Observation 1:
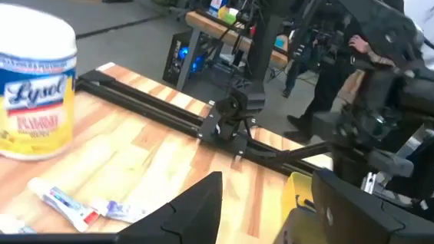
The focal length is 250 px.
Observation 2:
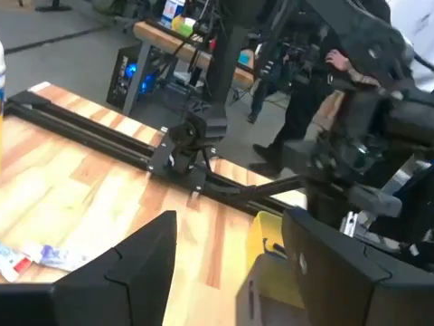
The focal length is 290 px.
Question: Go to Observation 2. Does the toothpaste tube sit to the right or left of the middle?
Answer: left

